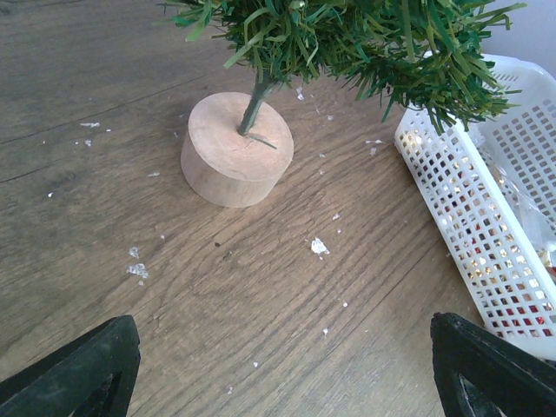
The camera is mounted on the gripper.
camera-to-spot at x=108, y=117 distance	307 millimetres
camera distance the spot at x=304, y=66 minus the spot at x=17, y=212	-59 millimetres
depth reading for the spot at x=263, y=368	264 millimetres
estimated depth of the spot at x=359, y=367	293 millimetres
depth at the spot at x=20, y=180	257 millimetres
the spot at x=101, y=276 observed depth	249 millimetres
